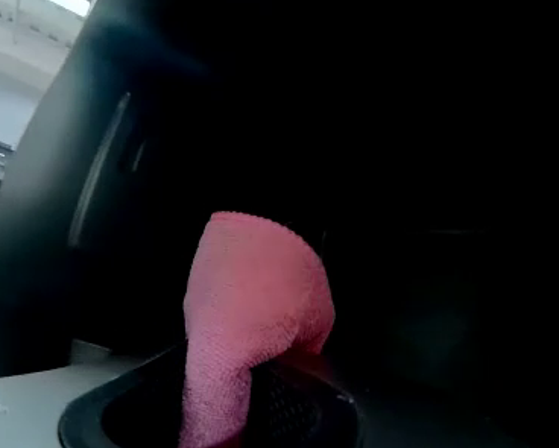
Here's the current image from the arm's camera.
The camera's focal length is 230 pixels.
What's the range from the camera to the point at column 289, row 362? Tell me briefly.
About 8.0 cm.
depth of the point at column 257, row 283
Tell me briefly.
It's roughly 9.3 cm from the lens.
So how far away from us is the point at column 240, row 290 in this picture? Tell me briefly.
Its depth is about 9.0 cm.
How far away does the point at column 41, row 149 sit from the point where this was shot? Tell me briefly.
The depth is 6.6 cm.
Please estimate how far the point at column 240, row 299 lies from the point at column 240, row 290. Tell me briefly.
Close to 0.4 cm.
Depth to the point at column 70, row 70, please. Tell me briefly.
Close to 7.2 cm.
